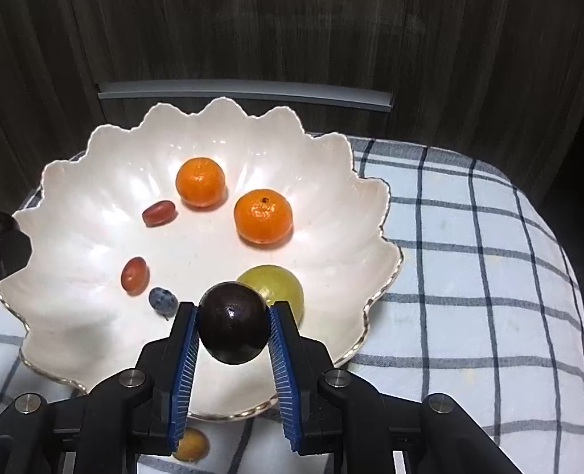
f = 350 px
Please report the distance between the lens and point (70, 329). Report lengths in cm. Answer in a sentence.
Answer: From the lens, point (70, 329) is about 20.5 cm away.
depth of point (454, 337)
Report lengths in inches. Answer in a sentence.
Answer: From the viewpoint of this photo, point (454, 337) is 9.6 in away.
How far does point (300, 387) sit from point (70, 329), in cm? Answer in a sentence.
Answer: The distance of point (70, 329) from point (300, 387) is about 20.3 cm.
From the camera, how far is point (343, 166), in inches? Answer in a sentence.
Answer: Point (343, 166) lies at roughly 11.1 in from the camera.
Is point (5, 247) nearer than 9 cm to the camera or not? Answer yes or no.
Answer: No.
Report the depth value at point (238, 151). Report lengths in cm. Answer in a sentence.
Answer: From the lens, point (238, 151) is about 32.2 cm away.
